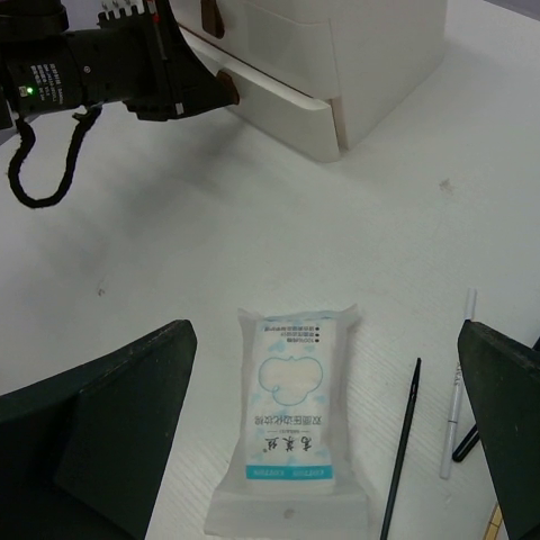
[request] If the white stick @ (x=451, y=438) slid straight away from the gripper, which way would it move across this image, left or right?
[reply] right
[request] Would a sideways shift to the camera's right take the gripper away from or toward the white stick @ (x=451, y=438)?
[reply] toward
